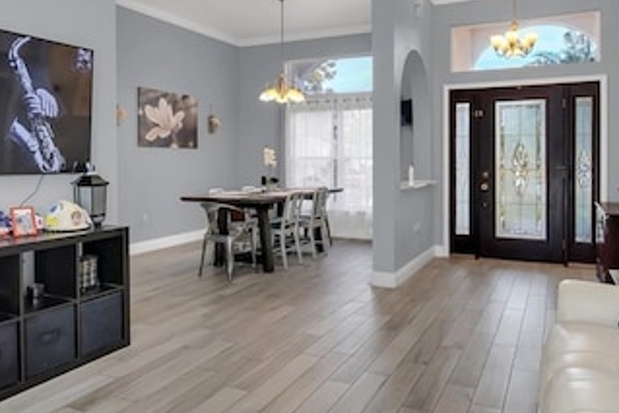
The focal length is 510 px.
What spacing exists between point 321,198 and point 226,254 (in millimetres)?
1568

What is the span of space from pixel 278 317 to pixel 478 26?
4.43 metres

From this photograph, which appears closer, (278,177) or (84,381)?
(84,381)

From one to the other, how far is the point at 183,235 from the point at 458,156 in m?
4.10

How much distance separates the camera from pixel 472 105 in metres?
6.39

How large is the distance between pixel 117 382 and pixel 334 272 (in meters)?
3.09

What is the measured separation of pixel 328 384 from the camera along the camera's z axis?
116 inches

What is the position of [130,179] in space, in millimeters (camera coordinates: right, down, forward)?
(-2325, -380, 6709)

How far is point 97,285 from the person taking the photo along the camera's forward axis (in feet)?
11.2

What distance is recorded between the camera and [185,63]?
24.6 ft

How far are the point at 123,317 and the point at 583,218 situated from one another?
5.11 m

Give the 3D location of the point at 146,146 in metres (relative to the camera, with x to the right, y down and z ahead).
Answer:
(-2.19, -0.84, 6.90)

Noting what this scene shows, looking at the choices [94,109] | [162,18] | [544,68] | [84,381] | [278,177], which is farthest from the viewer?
[278,177]

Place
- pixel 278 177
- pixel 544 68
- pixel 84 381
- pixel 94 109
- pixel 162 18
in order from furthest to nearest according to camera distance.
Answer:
pixel 278 177, pixel 162 18, pixel 544 68, pixel 94 109, pixel 84 381

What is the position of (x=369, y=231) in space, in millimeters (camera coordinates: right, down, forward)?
(930, 358, 7984)

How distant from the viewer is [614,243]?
412 cm

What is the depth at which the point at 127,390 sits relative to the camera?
2.89m

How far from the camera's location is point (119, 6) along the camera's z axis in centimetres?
627

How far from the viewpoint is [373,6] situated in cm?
493

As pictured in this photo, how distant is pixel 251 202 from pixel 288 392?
2776 mm

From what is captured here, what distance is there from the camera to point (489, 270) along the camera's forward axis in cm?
579

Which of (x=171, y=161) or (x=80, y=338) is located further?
(x=171, y=161)

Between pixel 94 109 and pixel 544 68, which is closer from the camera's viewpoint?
pixel 94 109
